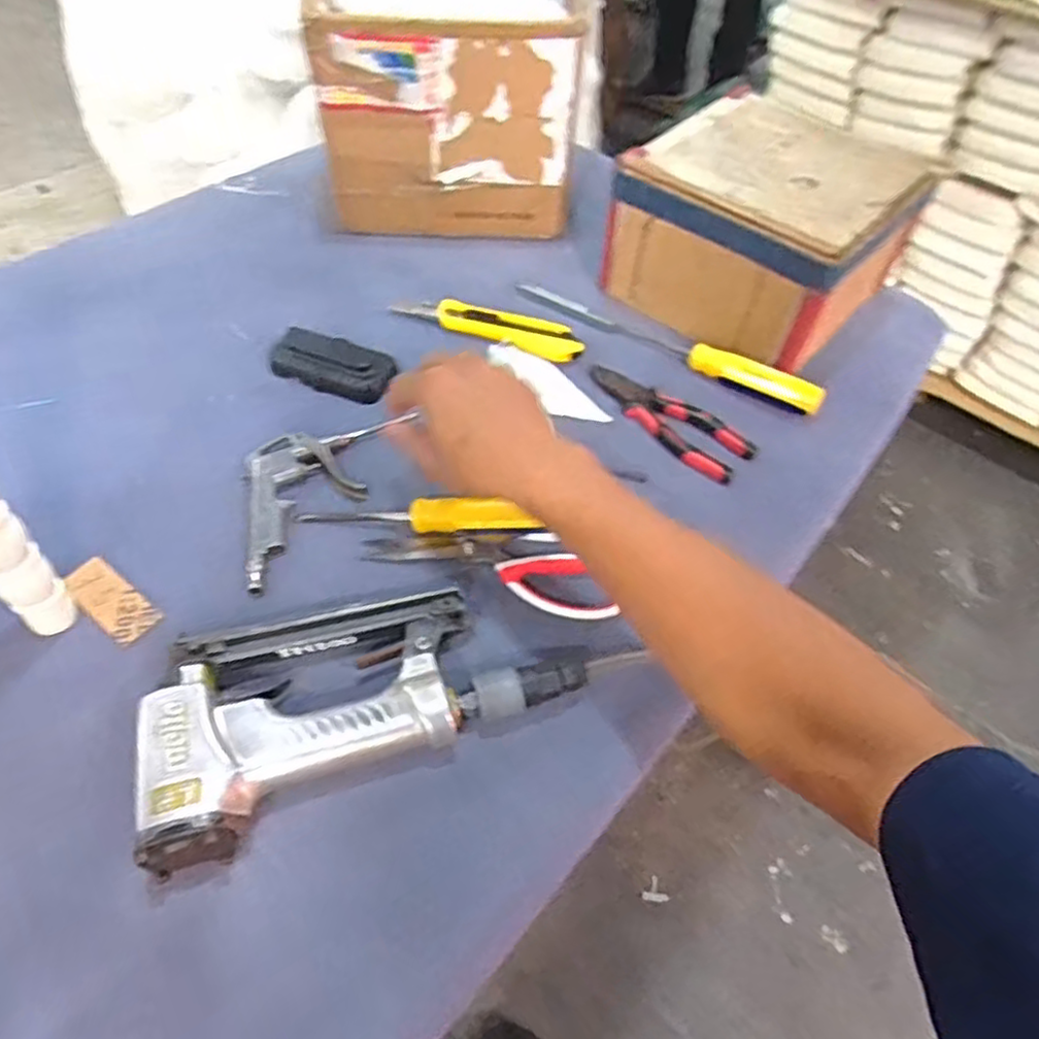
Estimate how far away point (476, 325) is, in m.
0.650
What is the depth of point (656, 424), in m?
0.601
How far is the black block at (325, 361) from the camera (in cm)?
61.6
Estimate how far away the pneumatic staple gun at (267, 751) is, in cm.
43.5
